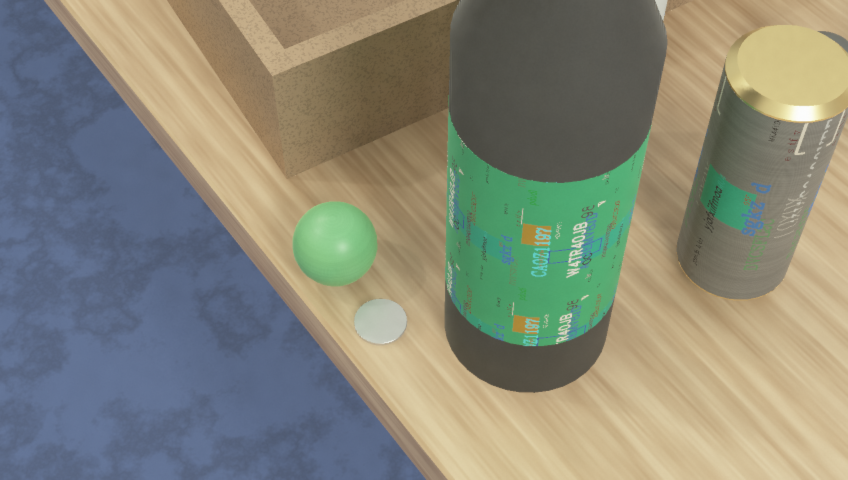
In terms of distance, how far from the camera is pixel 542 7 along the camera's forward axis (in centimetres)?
41.1

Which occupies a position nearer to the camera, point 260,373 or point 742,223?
point 742,223

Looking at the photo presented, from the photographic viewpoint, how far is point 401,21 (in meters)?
0.612

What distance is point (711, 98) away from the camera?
26.91 inches

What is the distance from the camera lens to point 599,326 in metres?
0.558

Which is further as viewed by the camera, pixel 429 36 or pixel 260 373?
pixel 260 373

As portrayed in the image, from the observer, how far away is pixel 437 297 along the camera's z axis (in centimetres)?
60.9

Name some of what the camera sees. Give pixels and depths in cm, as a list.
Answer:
- coin (380, 322): 59.8 cm
- can (763, 159): 52.2 cm

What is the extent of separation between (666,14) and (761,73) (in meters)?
0.219

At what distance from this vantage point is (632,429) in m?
0.567

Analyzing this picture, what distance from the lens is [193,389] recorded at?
4.942 feet

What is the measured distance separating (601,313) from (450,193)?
0.092 meters

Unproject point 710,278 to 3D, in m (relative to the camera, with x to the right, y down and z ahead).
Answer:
(0.133, 0.018, 0.596)

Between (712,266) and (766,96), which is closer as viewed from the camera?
(766,96)

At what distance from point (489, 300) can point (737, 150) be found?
11.9 centimetres

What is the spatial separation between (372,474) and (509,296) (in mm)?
957

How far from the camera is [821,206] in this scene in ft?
2.101

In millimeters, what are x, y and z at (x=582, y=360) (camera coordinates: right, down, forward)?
(70, 53, 570)
